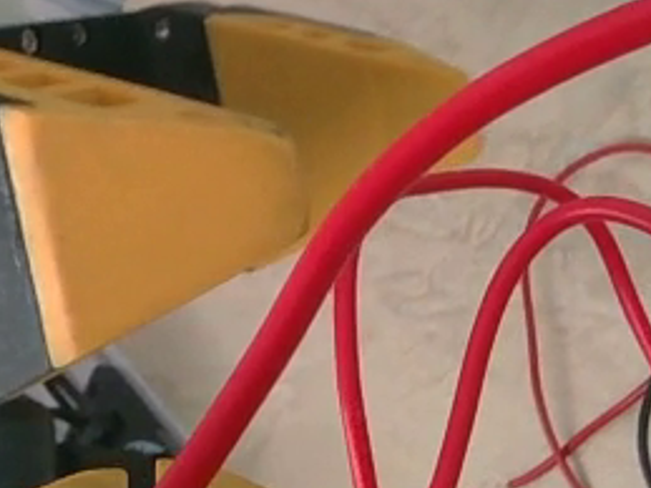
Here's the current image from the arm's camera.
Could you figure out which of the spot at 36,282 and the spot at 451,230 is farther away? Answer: It's the spot at 451,230.
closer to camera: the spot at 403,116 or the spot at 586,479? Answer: Looks like the spot at 403,116.
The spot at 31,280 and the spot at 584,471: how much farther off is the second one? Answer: It's 25.6 centimetres farther away.
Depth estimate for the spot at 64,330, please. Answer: The spot at 64,330 sits about 12.4 centimetres away.
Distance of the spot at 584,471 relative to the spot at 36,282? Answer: Around 29.6 centimetres, point to point.
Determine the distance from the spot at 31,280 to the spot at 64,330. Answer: It comes to 0.8 centimetres.
